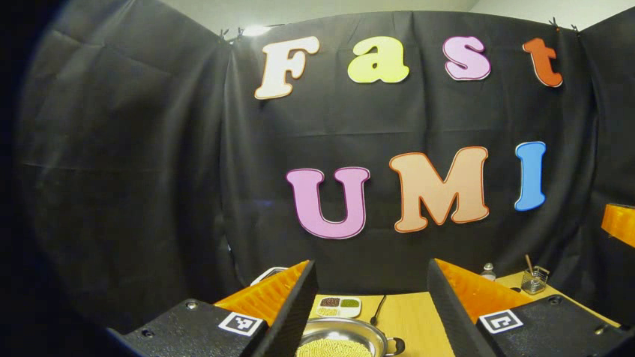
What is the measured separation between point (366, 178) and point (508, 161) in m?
0.52

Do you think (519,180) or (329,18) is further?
(329,18)

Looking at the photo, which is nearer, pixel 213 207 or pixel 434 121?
pixel 434 121

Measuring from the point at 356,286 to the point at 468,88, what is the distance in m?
0.97

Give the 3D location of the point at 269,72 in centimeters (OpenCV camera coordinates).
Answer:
(-22.7, -49.9, 92.0)

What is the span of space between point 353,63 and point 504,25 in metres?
0.70

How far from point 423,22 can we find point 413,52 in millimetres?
196

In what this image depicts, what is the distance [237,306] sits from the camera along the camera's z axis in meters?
0.10

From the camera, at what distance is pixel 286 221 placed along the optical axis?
3.033 feet

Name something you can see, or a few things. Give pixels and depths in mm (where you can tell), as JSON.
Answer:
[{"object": "wire holder", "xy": [533, 281]}, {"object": "small white divided dish", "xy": [337, 307], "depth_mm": 787}, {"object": "pot", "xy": [339, 346]}, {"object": "thin dark utensil", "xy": [374, 318], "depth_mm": 681}, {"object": "small bottle", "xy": [488, 271], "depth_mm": 577}]

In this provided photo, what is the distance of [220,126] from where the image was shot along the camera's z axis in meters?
1.00

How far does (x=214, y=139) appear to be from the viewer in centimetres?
97.4

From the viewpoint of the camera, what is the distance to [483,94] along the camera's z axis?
0.64 meters

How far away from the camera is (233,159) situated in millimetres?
982

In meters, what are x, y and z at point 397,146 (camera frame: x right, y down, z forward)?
(0.268, -0.120, 0.763)

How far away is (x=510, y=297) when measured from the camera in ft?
0.24

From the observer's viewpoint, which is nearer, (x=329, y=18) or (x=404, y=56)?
(x=404, y=56)

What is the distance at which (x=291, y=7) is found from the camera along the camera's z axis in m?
1.71
